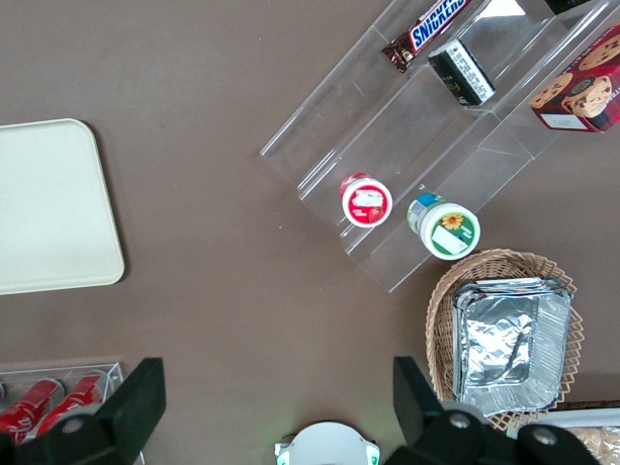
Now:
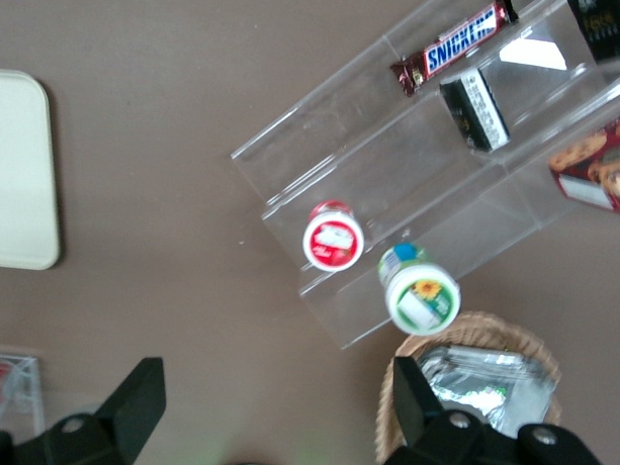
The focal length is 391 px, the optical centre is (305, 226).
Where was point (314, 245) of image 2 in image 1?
[352, 208]
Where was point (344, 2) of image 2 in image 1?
[332, 3]
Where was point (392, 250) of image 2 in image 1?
[416, 200]
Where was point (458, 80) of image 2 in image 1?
[443, 51]
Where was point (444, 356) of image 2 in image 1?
[474, 288]
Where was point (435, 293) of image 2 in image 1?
[459, 222]
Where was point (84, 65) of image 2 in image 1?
[120, 100]
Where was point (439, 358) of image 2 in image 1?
[470, 290]
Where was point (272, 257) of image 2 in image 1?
[309, 234]
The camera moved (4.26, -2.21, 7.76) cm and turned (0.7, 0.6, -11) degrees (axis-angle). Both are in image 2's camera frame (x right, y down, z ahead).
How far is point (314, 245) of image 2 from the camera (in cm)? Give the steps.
In image 1: (352, 208)
Lens distortion: small
Corrected for the turn = (352, 208) rotated by (-0.7, -0.6, 11) degrees = (350, 222)
Parallax in x = 350 - 314 = 36 px
Pixels from centre = 350 - 305 = 45 px
Depth = (focal length * move right - pixels from centre * move ahead) / parallax = (391 * 4.26 - 45 * 7.76) / 36 = (1665.66 - 349.2) / 36 = 1316.46 / 36 = 36.6 cm
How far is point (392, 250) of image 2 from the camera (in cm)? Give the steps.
In image 1: (416, 200)
Lens distortion: small
Corrected for the turn = (416, 200) rotated by (-0.7, -0.6, 11) degrees = (414, 226)
Parallax in y = 226 - 250 = -24 px
Pixels from centre = 226 - 226 = 0 px
Depth = (focal length * move down - pixels from centre * move ahead) / parallax = (391 * (-2.21) - 0 * 7.76) / (-24) = (-864.11 - 0) / (-24) = -864.11 / (-24) = 36.0 cm
